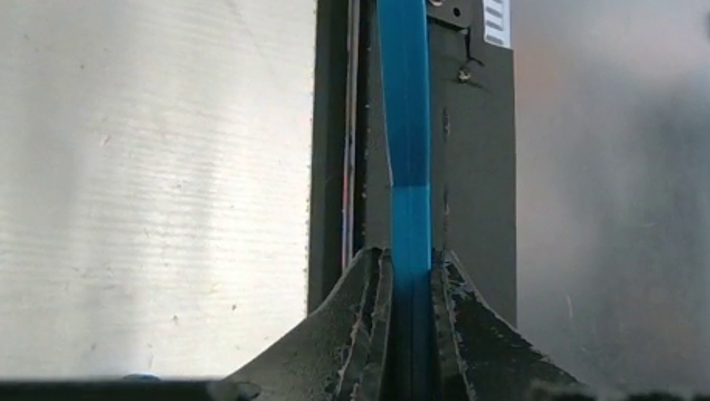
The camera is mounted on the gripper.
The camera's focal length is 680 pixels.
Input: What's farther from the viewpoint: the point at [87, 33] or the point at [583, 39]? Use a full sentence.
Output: Of the point at [87, 33] and the point at [583, 39], the camera is farther from the point at [583, 39].
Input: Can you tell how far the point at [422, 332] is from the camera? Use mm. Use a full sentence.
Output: From the lens, the point at [422, 332] is about 115 millimeters away.
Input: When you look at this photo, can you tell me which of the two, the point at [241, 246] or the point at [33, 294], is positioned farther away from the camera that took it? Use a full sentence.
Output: Of the point at [241, 246] and the point at [33, 294], the one with the larger depth is the point at [241, 246].
